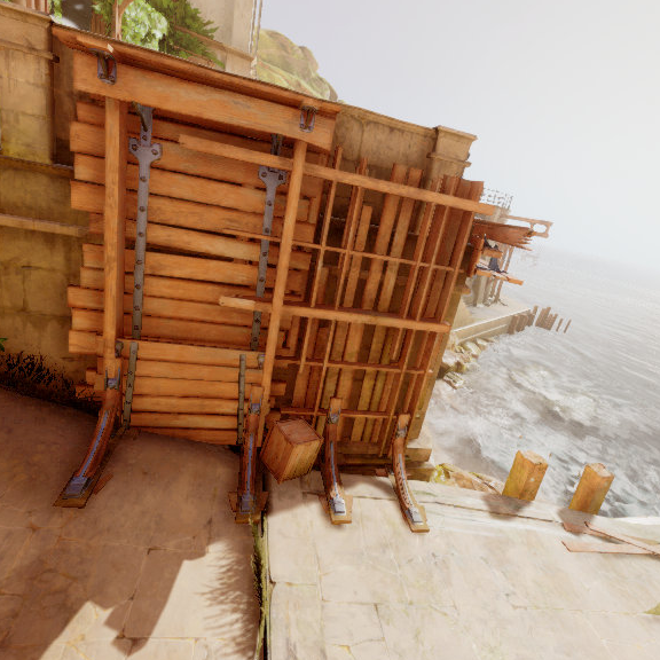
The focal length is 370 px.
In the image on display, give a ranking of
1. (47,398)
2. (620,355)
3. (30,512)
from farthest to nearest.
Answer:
1. (620,355)
2. (47,398)
3. (30,512)

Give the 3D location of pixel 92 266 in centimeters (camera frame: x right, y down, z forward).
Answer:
(-298, -81, 471)

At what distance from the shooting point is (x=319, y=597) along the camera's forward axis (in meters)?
4.03

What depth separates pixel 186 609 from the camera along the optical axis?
3516mm

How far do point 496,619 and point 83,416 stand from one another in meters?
5.98

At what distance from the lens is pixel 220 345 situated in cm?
540

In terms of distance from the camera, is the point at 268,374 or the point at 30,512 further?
the point at 268,374

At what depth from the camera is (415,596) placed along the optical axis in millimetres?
4463

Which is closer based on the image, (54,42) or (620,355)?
(54,42)

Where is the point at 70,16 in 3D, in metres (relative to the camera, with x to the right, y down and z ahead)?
(-7.33, -8.90, 10.34)

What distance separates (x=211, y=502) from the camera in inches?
187

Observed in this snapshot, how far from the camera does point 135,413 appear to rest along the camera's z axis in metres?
5.25

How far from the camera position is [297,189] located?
4485 millimetres

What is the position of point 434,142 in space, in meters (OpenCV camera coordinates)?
(1.50, -2.68, 5.07)

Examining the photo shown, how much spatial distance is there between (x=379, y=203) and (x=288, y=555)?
4.70 metres

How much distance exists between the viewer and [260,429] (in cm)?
567

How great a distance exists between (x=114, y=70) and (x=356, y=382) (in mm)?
5061

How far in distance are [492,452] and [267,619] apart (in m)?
11.4

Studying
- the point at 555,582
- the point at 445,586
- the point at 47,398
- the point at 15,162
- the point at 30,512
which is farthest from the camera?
the point at 555,582

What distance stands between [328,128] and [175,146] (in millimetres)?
1836

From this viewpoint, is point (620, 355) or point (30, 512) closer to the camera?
point (30, 512)

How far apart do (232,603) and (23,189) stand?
5125 millimetres

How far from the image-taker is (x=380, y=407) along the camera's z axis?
251 inches
